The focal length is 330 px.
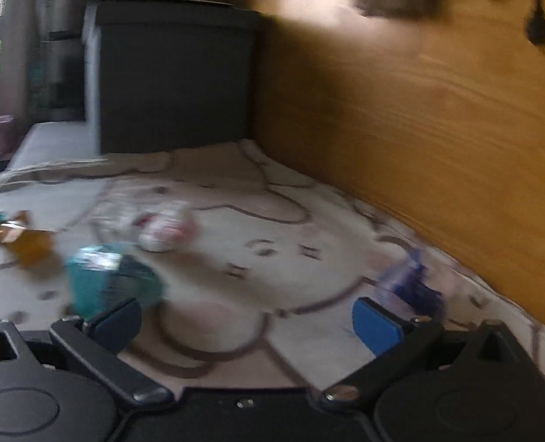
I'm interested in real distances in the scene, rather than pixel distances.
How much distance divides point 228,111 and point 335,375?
0.621 m

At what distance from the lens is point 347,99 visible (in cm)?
51.8

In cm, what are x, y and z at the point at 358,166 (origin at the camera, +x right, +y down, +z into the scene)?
(14.4, -9.1, 52.8)

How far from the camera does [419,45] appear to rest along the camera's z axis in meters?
0.377

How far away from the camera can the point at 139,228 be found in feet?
1.212

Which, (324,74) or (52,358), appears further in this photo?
(324,74)

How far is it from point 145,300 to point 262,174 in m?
0.434

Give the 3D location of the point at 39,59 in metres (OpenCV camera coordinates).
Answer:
(-1.249, -0.891, 1.285)

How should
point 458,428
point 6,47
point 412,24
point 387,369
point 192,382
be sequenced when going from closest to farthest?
1. point 458,428
2. point 387,369
3. point 192,382
4. point 412,24
5. point 6,47

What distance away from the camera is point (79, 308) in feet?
0.841

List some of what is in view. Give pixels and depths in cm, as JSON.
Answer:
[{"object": "blanket", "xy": [265, 222], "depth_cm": 48.2}, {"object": "red-and-white wrapper", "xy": [166, 229], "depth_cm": 33.0}, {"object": "teal packet", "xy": [111, 279], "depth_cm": 24.9}, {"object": "wooden wall panel", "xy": [441, 113], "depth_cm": 38.1}, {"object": "purple wrapper", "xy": [410, 284], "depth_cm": 31.9}]

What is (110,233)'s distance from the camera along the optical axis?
402mm

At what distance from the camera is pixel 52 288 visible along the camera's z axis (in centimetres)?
28.8

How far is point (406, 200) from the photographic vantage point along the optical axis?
1.509 ft

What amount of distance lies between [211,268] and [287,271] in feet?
0.289

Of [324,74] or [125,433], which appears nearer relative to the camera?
[125,433]

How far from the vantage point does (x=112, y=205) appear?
471 millimetres

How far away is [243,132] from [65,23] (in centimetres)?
96.9
